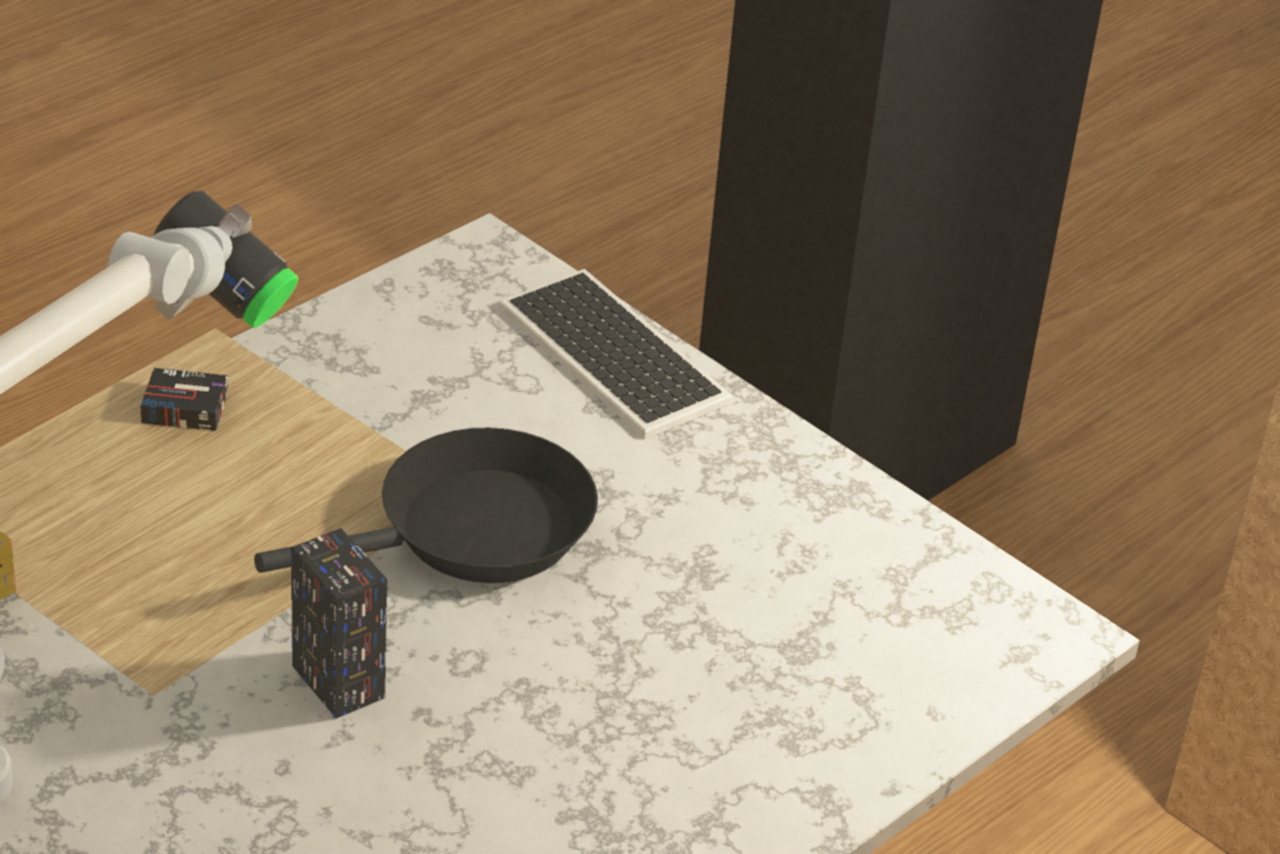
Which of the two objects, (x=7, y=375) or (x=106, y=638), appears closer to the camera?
(x=7, y=375)

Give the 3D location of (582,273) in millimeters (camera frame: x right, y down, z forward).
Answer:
(-72, -191, 3525)

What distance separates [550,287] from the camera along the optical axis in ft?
11.473

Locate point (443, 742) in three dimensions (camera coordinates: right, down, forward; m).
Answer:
(-0.201, 0.323, 2.897)

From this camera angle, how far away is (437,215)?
5.052 metres

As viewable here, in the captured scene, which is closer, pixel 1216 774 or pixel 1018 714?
pixel 1018 714

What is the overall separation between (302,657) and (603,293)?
0.755 metres

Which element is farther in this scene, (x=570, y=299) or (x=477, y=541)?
(x=570, y=299)

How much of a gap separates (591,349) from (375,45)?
222.7cm

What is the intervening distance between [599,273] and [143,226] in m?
0.804

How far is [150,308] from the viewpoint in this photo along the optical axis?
4.779 m

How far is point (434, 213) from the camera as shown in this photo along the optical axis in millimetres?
5056

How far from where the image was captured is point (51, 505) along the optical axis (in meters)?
3.140

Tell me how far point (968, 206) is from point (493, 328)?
0.975m

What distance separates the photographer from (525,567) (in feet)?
10.045

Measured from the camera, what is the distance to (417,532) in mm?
3141

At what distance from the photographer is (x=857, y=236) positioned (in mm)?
3956
